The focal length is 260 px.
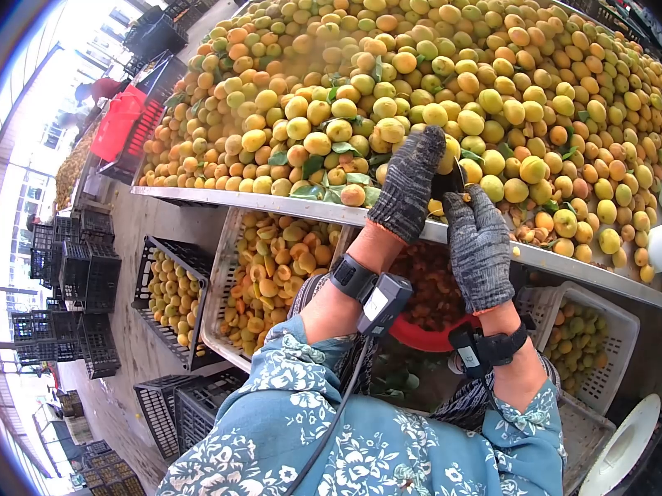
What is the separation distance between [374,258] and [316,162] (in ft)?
0.77

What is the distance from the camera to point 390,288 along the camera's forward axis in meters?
0.23

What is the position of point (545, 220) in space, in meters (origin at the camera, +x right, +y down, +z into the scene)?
(0.327, -0.050, 0.286)

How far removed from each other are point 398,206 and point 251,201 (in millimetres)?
286

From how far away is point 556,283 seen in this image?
20.98 inches

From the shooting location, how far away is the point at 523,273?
61.9cm

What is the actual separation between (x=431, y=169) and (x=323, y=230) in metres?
0.44

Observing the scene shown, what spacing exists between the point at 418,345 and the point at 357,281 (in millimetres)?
296

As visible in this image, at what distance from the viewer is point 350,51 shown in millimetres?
421

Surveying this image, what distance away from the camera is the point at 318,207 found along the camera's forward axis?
0.38 metres

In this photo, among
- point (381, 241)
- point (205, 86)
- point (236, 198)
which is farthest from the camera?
point (205, 86)

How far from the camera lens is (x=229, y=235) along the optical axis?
0.69 meters

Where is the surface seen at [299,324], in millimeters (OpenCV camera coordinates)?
(-37, 89, 288)

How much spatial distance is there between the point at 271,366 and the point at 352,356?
15.2 cm

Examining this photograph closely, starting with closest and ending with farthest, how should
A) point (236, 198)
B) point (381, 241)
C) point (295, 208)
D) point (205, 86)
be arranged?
1. point (381, 241)
2. point (295, 208)
3. point (236, 198)
4. point (205, 86)

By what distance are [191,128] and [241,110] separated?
0.578ft

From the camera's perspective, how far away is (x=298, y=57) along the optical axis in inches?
19.47

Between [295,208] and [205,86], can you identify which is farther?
[205,86]

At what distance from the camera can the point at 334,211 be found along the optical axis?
0.37m

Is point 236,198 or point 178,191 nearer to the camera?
point 236,198

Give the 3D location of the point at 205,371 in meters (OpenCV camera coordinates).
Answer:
(-0.588, 0.550, 0.961)

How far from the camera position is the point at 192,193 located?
0.50 meters
